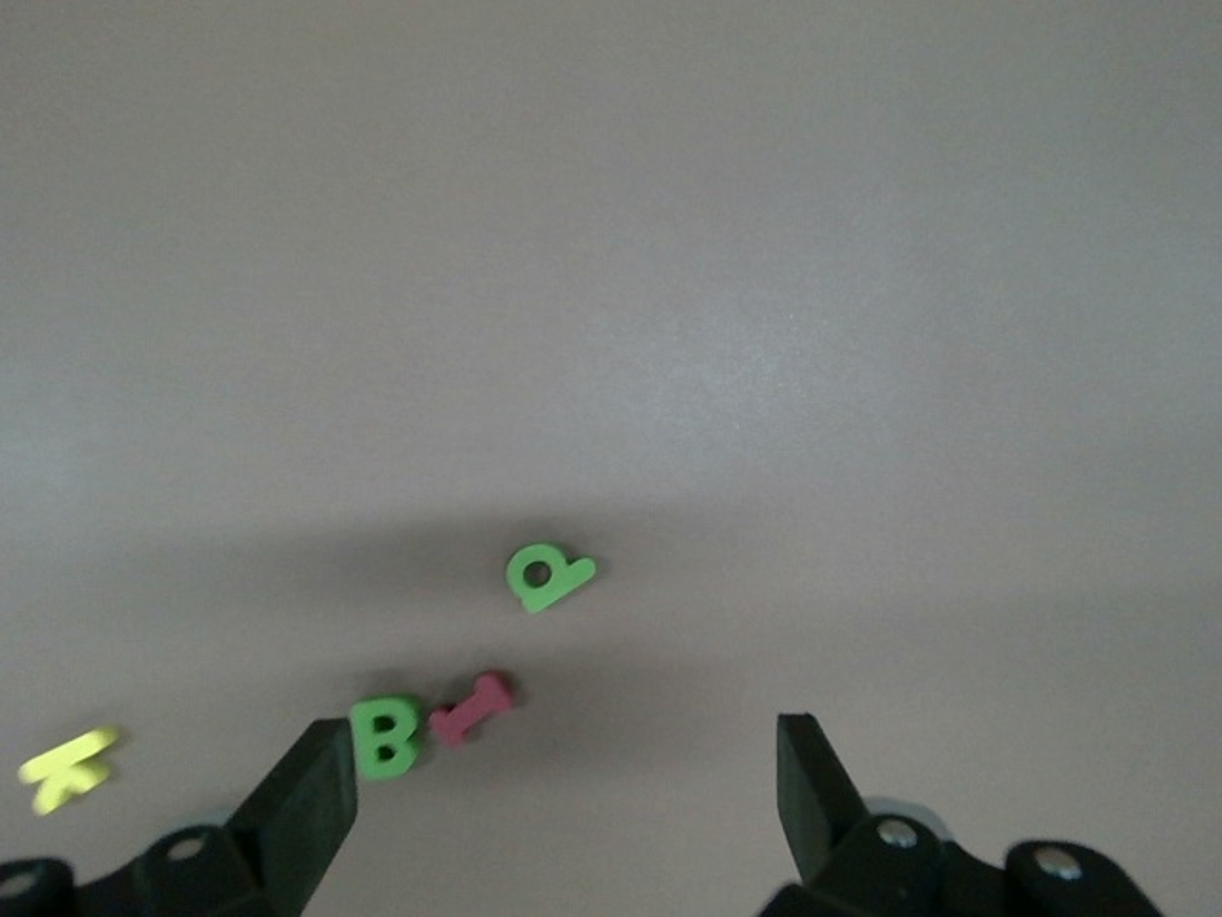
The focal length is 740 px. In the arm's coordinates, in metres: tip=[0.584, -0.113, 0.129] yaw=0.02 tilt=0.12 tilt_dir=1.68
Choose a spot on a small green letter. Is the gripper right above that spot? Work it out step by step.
Small green letter: pixel (541, 577)
Where the gripper would land: (589, 610)
Gap right in the image ≈ -0.019 m
Gap up in the image ≈ 0.013 m
Image right, in the arm's axes = (cos(yaw), sin(yaw)) = (cos(0.02), sin(0.02)) = (1.000, 0.020)
Image up, in the arm's axes = (-sin(yaw), cos(yaw)) = (-0.020, 1.000)
Move = gap right · image right + gap up · image up = -0.019 · (1.000, 0.020) + 0.013 · (-0.020, 1.000) = (-0.019, 0.013) m
New position = tip + move = (0.584, -0.113) + (-0.019, 0.013) = (0.565, -0.100) m
Length of the move = √((-0.019)² + 0.013²) = 0.023 m
Lined up (within 0.02 m)? 0.023 ≥ 0.02, so no
